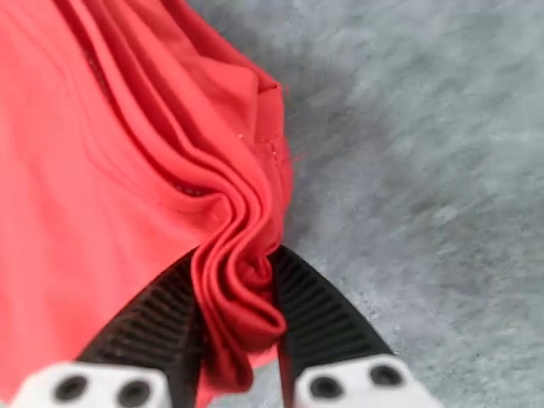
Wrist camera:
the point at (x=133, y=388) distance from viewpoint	72 millimeters
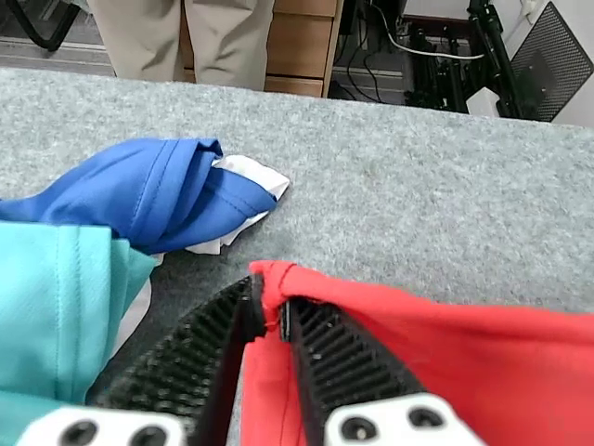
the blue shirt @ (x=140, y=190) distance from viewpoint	217 millimeters
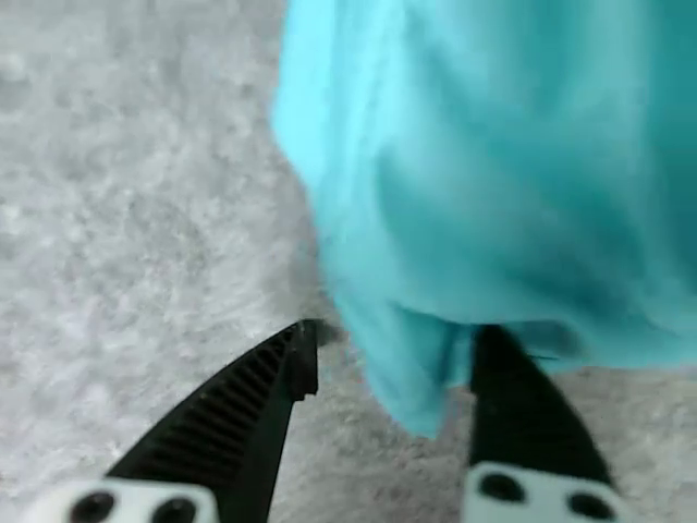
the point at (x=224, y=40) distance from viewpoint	108 millimeters
